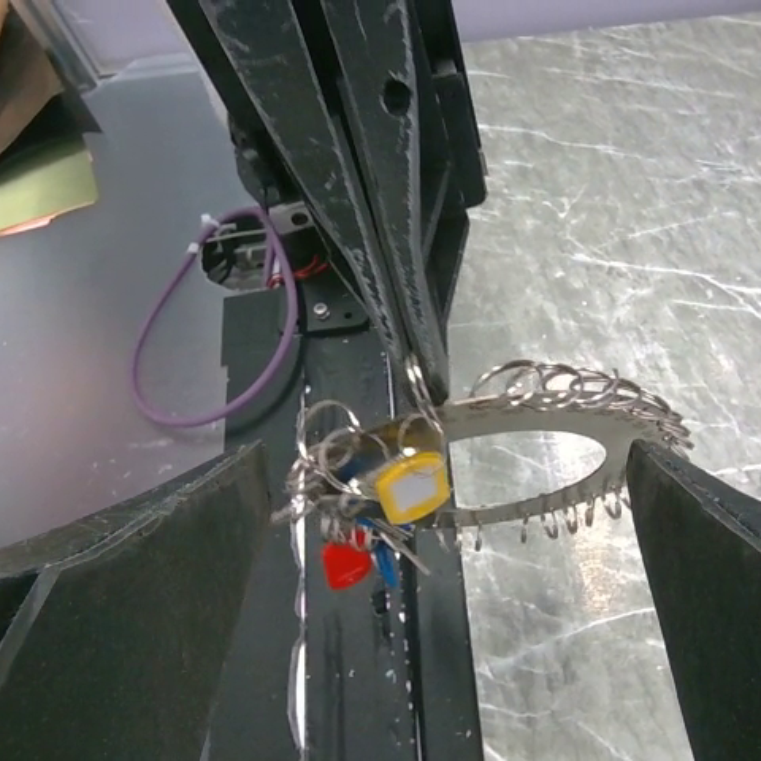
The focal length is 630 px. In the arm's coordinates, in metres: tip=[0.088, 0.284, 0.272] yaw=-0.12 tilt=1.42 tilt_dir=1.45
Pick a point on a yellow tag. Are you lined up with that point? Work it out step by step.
Yellow tag: pixel (413, 484)
Where the gripper would land if lowered straight down: (483, 633)
Offset right in the image: about -0.012 m
Offset up in the image: about 0.004 m
Image right, in the arm's axes = (cos(yaw), sin(yaw)) = (cos(-0.12), sin(-0.12)) = (0.993, -0.120)
Image up, in the arm's axes = (-sin(yaw), cos(yaw)) = (0.120, 0.993)
Move = offset right * image right + offset up * image up = -0.012 * (0.993, -0.120) + 0.004 * (0.120, 0.993) = (-0.011, 0.005) m
Target = tip + move = (0.088, 0.284) + (-0.011, 0.005) = (0.077, 0.289) m
Length of the move = sqrt((-0.011)^2 + 0.005^2) = 0.012 m
Lined up (within 0.02 m)? 0.012 < 0.02, so yes
